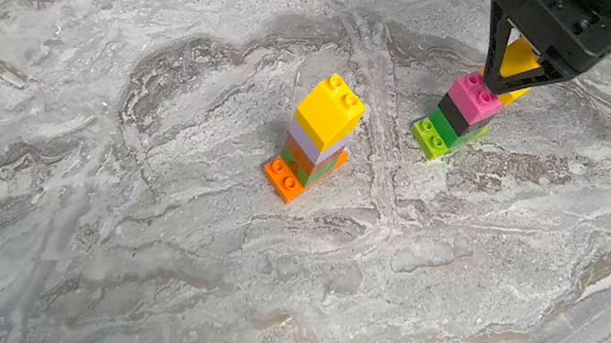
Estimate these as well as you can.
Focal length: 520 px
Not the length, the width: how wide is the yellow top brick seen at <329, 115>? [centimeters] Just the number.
4.0
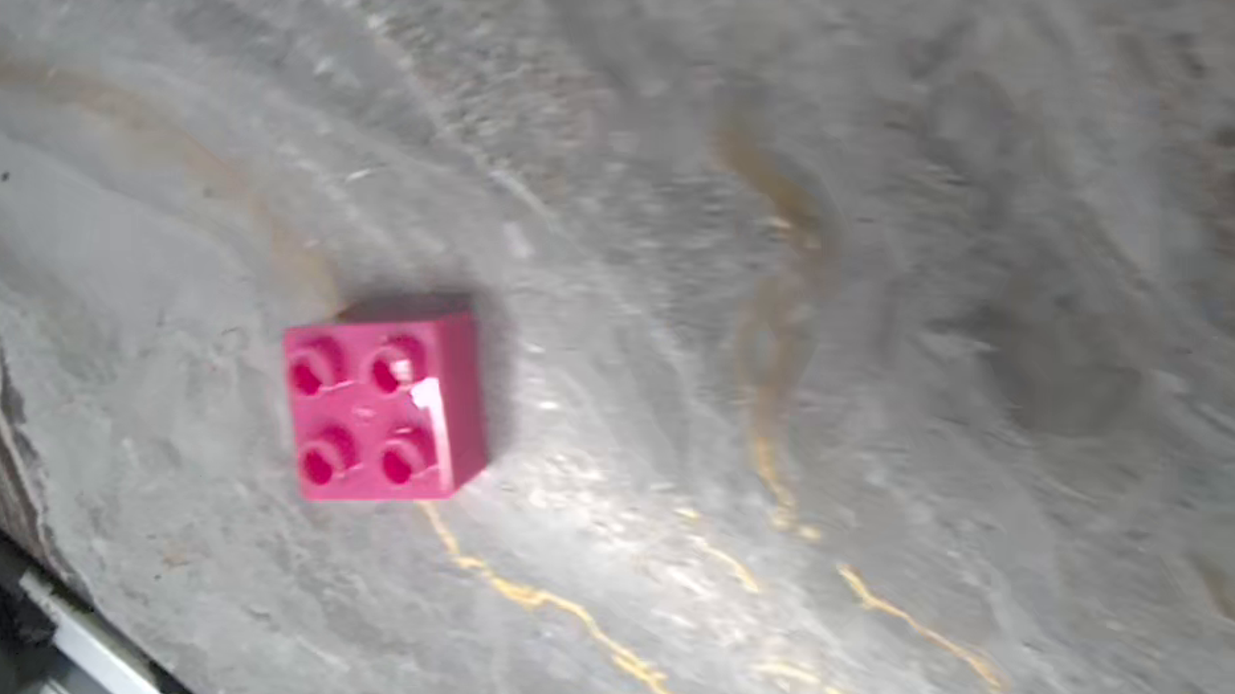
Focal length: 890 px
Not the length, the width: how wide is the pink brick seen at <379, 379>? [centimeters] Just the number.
3.5
